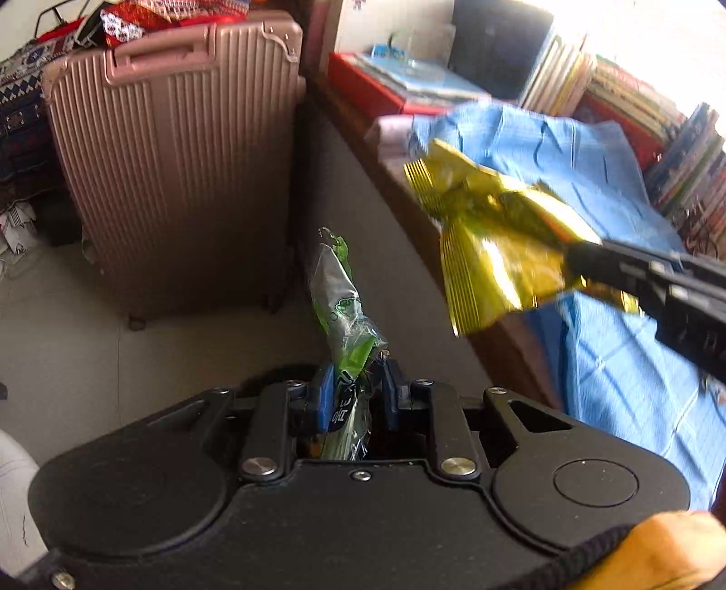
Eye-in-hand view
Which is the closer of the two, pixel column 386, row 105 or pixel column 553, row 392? pixel column 553, row 392
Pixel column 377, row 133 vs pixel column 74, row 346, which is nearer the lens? pixel column 377, row 133
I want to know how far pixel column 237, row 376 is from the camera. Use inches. 32.5 inches
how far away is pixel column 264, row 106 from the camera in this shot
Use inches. 20.3 inches
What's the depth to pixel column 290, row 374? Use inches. 18.5 inches
